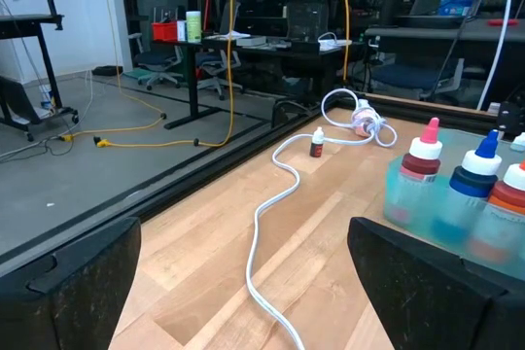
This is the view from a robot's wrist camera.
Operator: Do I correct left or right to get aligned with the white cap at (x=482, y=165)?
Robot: Right for the white cap at (x=482, y=165).
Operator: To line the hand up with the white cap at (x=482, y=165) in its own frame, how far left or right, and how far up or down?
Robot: Shift 23.8 cm right and 3.3 cm down.
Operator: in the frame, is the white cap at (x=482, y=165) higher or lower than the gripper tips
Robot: The white cap at (x=482, y=165) is higher in the frame.
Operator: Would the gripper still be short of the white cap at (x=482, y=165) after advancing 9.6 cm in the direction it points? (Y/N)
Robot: Y
